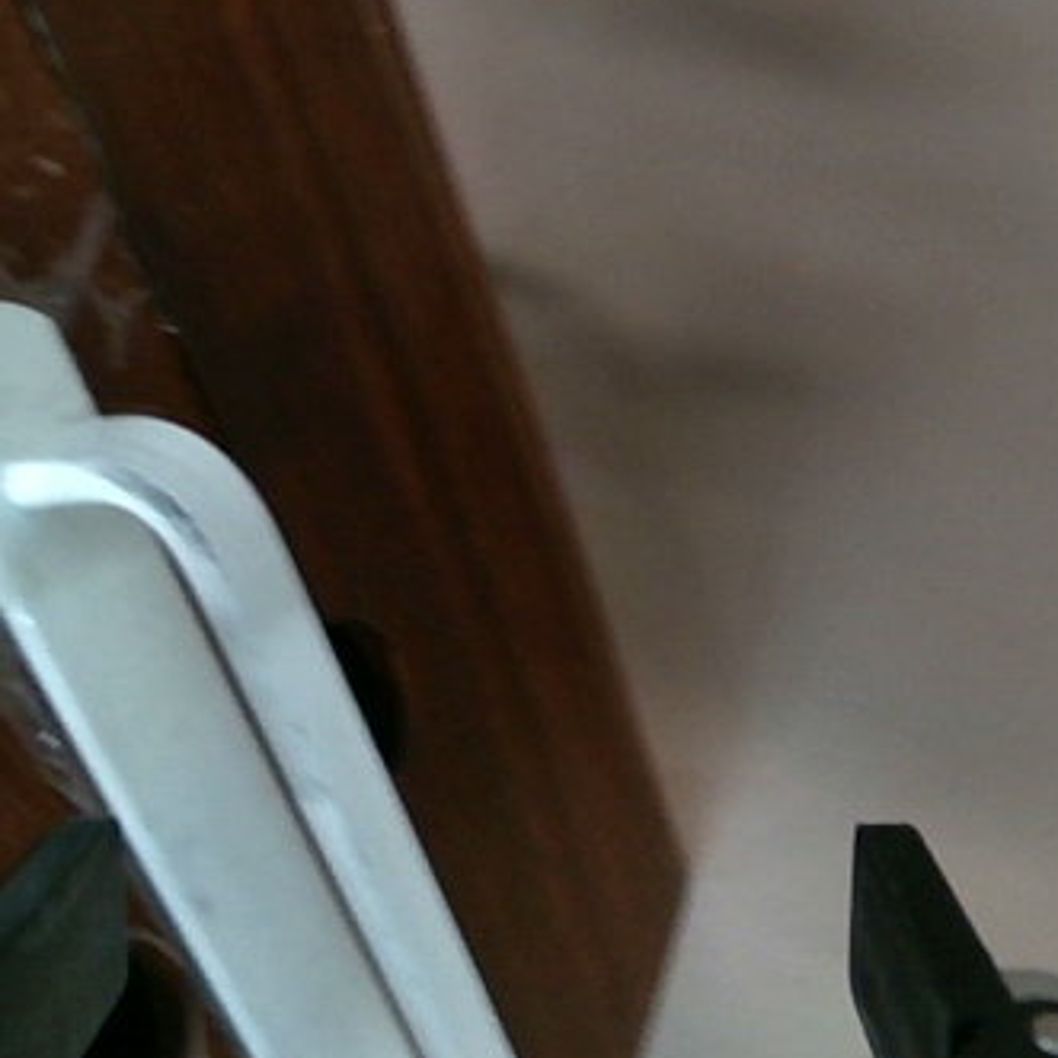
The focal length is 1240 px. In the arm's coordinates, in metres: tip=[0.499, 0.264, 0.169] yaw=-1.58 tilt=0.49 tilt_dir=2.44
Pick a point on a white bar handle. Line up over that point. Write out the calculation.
White bar handle: pixel (180, 621)
Going straight down, the gripper lands at: (745, 249)
Offset right in the picture ≈ -0.060 m
Offset up in the picture ≈ -0.006 m
Picture right, in the arm's axes = (cos(yaw), sin(yaw)) = (cos(-1.58), sin(-1.58)) = (-0.009, -1.000)
Picture up, in the arm's axes = (-sin(yaw), cos(yaw)) = (1.000, -0.009)
Move = offset right × picture right + offset up × picture up = -0.060 × (-0.009, -1.000) + (-0.006) × (1.000, -0.009) = (-0.005, 0.060) m
New position = tip + move = (0.499, 0.264) + (-0.005, 0.060) = (0.494, 0.324) m
Length of the move = √((-0.005)² + 0.060²) = 0.060 m
Lined up already (within 0.02 m)? 0.060 ≥ 0.02, so no
